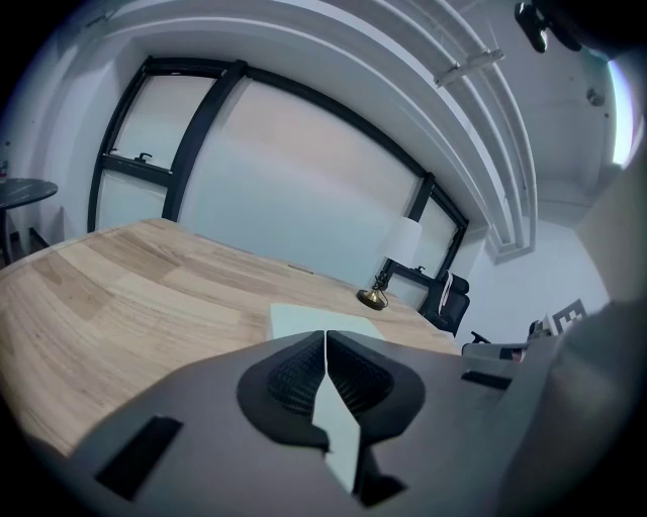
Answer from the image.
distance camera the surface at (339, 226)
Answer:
The surface at (339, 226) sits about 40.9 inches away.
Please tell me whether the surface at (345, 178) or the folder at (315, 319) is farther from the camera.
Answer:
I'd go with the surface at (345, 178).
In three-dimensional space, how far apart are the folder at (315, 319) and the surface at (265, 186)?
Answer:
Around 34.0 inches, point to point.
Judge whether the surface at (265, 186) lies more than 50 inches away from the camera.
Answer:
No.
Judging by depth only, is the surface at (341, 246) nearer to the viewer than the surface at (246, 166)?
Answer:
No.
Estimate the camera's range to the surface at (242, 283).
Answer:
I'd say 14.3 inches.
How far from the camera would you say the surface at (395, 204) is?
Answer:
43.4 inches or so.
